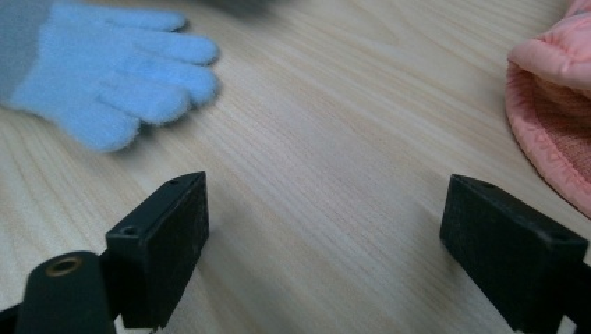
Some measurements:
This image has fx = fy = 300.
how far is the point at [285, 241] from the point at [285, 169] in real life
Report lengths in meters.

~0.028m

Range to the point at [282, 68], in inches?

~5.5in

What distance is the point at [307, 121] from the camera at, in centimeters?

~12.6cm

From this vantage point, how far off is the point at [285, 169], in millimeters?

~115mm

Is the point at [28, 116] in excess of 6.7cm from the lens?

yes

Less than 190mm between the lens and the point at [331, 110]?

yes

